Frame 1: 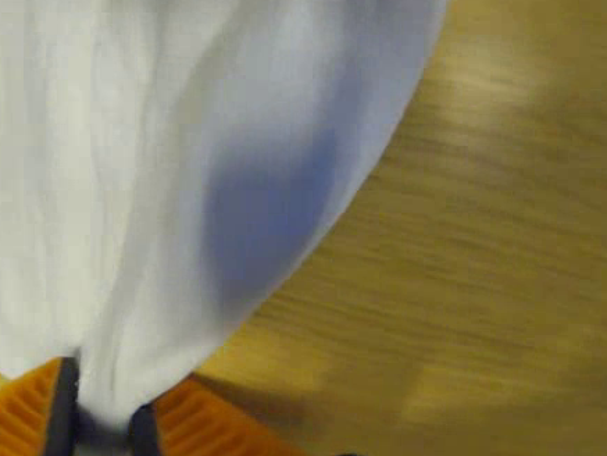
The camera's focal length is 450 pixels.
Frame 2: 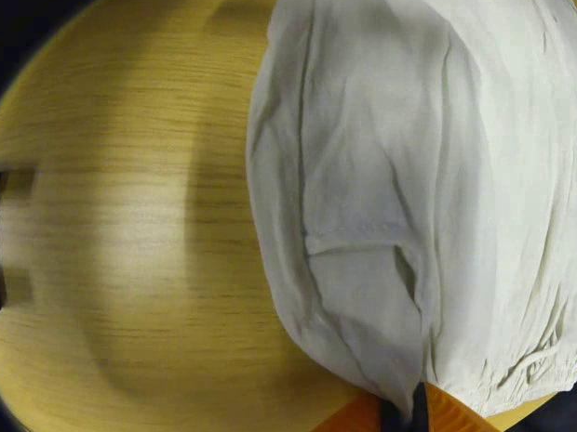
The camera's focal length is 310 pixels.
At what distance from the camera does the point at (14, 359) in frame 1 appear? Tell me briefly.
Roughly 148mm.
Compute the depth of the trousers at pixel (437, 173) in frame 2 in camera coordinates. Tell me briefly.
About 109mm from the camera.
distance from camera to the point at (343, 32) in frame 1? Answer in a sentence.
I'd say 89mm.
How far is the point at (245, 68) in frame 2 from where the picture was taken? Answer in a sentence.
That's 95mm.
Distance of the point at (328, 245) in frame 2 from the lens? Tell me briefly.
Maybe 100mm.
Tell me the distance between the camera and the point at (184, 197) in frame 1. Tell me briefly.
Maybe 106mm.
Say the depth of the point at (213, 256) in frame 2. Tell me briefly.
97mm.
